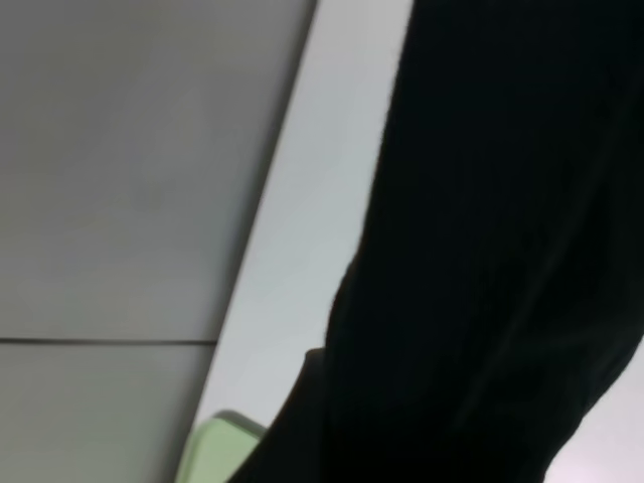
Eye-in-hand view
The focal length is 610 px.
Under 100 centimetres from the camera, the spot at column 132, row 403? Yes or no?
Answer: Yes
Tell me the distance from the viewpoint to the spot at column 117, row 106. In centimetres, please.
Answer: Approximately 46 centimetres
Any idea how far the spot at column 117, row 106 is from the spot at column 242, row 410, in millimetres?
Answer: Approximately 278 millimetres
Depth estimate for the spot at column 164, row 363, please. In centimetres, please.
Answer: Approximately 58 centimetres
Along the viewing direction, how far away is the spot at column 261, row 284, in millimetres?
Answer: Approximately 555 millimetres
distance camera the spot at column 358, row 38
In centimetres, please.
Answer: Approximately 54 centimetres
